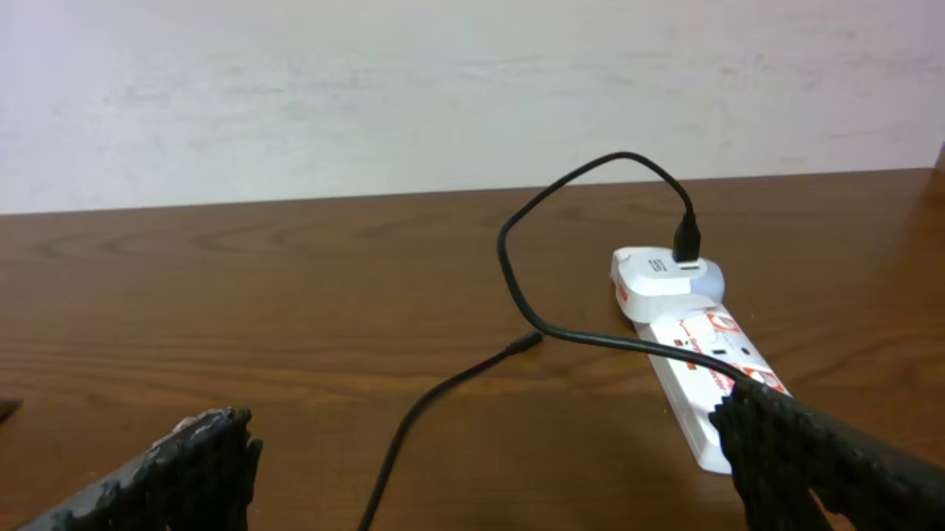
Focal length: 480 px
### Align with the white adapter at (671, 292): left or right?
Pretty sure it's right.

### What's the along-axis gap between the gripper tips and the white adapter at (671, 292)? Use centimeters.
The white adapter at (671, 292): 21.9 cm.

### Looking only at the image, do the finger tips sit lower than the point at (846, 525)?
No.

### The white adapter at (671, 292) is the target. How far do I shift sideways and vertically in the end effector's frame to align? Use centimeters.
Go 13.8 cm right and 8.3 cm down.

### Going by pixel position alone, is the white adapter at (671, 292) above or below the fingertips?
The white adapter at (671, 292) appears above the fingertips in the picture.

